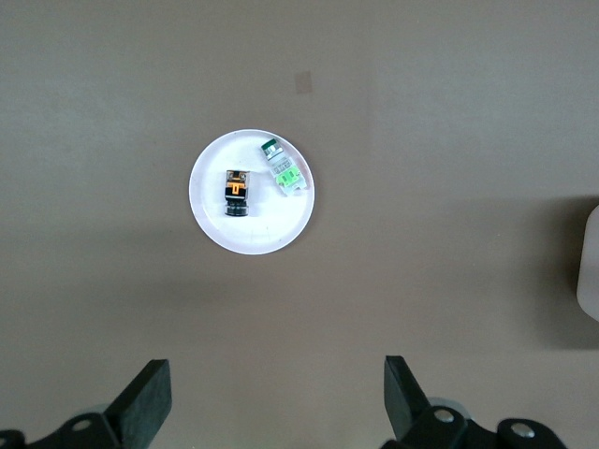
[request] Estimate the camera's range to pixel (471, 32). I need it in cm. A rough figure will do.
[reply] 51cm
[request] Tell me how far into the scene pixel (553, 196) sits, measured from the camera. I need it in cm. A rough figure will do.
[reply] 56cm
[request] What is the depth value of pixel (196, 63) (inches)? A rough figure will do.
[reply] 20in
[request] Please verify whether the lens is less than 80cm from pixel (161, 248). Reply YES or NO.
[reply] YES
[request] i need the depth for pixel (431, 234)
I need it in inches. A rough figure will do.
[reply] 22in
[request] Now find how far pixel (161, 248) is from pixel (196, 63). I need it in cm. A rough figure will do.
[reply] 28cm
